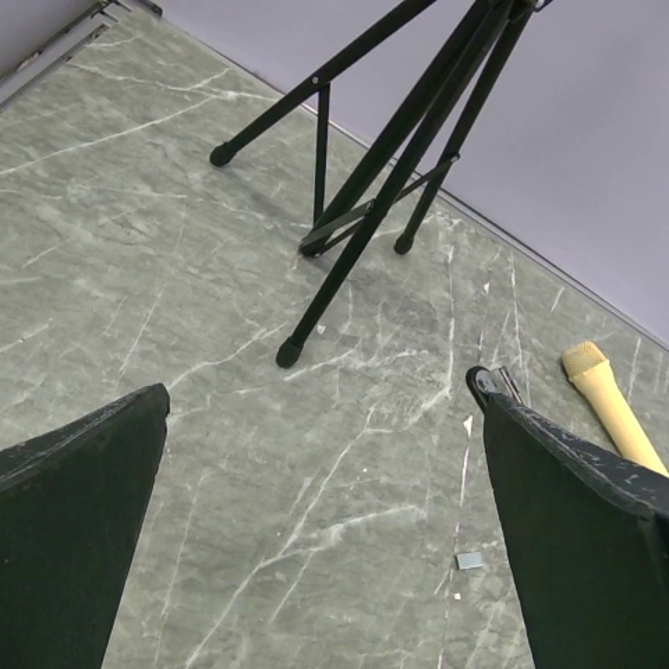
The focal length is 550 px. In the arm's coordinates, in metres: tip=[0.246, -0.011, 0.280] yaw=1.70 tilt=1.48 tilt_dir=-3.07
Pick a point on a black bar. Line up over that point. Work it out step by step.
Black bar: at (350, 56)
Spot straight below the gripper: (131, 564)
Gap right in the image ≈ 0.045 m
Gap up in the image ≈ 0.322 m
Image right, in the arm's axes = (cos(yaw), sin(yaw)) = (cos(1.70), sin(1.70)) = (-0.129, 0.992)
Image up, in the arm's axes = (-sin(yaw), cos(yaw)) = (-0.992, -0.129)
Move = gap right × image right + gap up × image up = 0.045 × (-0.129, 0.992) + 0.322 × (-0.992, -0.129) = (-0.325, 0.003) m
New position = tip + move = (0.246, -0.011) + (-0.325, 0.003) = (-0.079, -0.008) m
Length of the move = √((-0.325)² + 0.003²) = 0.325 m
Lined up to begin with (within 0.02 m)? 0.325 ≥ 0.02, so no
